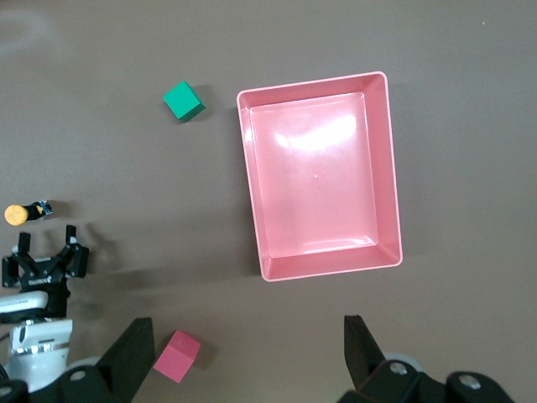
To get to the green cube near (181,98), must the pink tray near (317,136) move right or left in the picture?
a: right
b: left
b
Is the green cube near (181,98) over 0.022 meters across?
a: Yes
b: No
a
